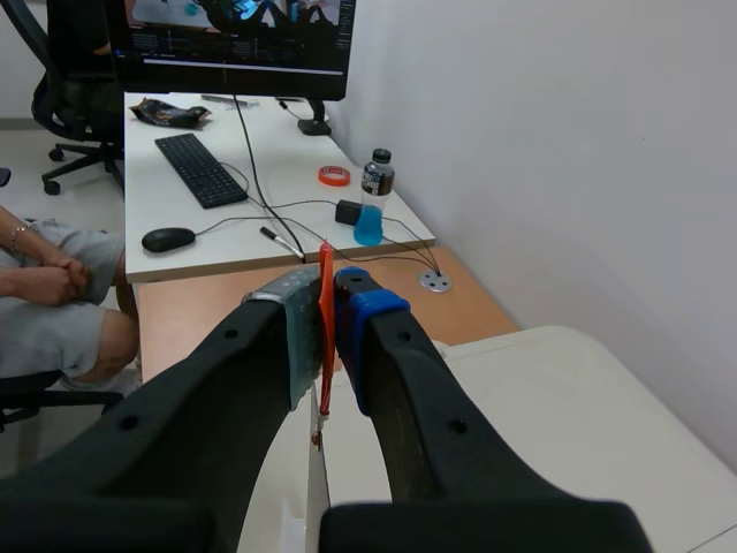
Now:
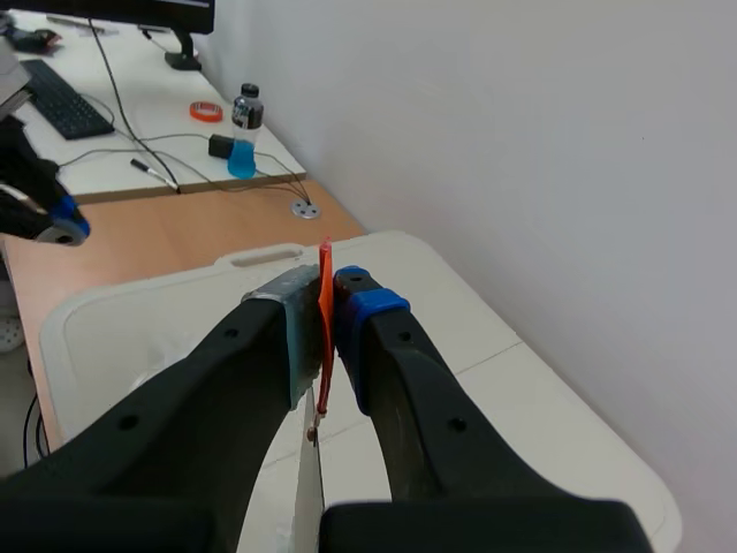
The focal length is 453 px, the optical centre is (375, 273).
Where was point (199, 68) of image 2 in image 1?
[329, 132]
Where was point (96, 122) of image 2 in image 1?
[232, 190]
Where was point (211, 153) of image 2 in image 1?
[338, 220]
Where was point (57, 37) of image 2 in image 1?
[207, 112]
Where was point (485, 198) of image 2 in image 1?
[675, 285]
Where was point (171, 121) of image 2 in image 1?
[300, 187]
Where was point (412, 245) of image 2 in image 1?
[581, 346]
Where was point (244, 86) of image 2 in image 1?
[376, 152]
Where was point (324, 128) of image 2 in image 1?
[457, 192]
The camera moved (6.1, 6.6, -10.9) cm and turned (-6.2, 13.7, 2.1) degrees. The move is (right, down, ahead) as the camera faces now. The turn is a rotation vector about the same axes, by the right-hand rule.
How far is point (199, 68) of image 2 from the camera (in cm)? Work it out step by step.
Match in image 1: (329, 132)
Lens distortion: small
With the camera's turn undone = (329, 132) rotated by (6.2, -13.7, -2.1) degrees = (203, 70)
Parallax in x = 203 - 199 = 4 px, too small to triangulate
Depth by eye ≈ 151.9 cm
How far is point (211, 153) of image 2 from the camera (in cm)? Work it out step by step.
Match in image 1: (338, 220)
Lens distortion: small
With the camera's turn undone = (338, 220) rotated by (6.2, -13.7, -2.1) degrees = (220, 169)
Parallax in y = 169 - 153 = 16 px
Pixels from centre = 169 - 273 = -104 px
Depth = (focal length × move down - pixels from centre × move ahead) / parallax = (453 × 6.6 - (-104) × (-10.9)) / 16 = (2989.8 - 1133.6) / 16 = 1856.2 / 16 = 116.0 cm
